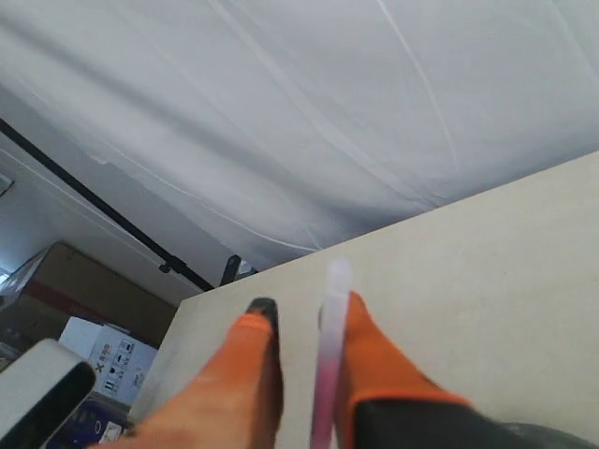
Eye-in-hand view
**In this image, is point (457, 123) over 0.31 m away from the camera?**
yes

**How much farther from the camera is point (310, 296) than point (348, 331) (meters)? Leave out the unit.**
0.617

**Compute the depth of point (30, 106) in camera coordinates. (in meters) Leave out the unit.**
0.741

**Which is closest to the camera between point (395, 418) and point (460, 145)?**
point (395, 418)

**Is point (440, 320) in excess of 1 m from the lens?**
no

